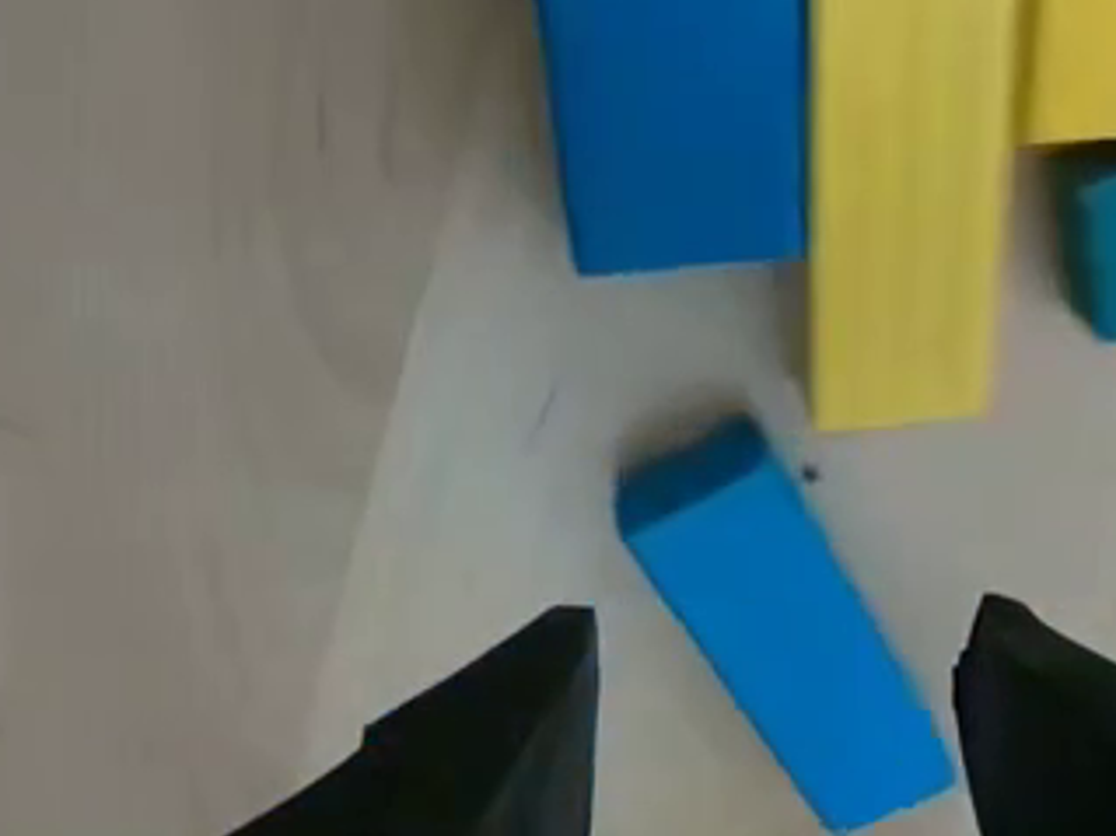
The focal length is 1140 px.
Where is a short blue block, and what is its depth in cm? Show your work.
Location: (781, 627)
Edges: (716, 671), (854, 588)
Apparent size = √((854 - 716)² + (671 - 588)²) = 161 px
Real size ≈ 2.5 cm
Depth = focal length × real size / apparent size = 1140 × 2.5 / 161 = 17.7 cm
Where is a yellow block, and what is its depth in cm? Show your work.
Location: (911, 113)
Edges: (809, 127), (1012, 127)
Apparent size = 1012 - 809 = 203 px
Real size ≈ 2.4 cm
Depth = focal length × real size / apparent size = 1140 × 2.4 / 203 = 13.5 cm
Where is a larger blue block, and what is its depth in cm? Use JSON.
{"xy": [652, 29], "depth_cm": 12.6}
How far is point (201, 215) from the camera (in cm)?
14.5
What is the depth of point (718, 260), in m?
0.14
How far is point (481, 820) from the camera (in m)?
0.06
